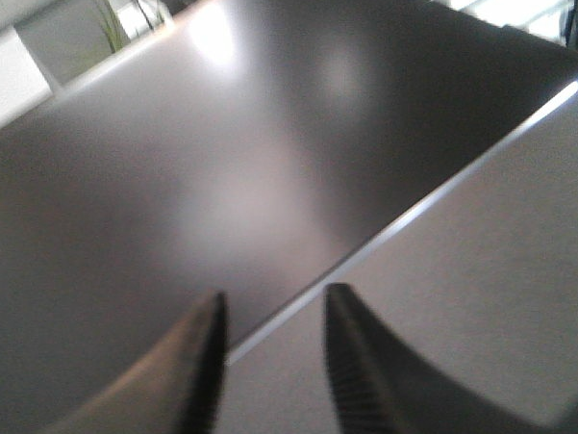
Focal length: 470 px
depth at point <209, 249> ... 0.524 metres
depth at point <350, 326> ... 0.116 metres
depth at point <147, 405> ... 0.072 metres
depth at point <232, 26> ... 0.734 metres
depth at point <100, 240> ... 0.558 metres
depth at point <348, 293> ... 0.133 metres
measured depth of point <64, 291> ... 0.534 metres
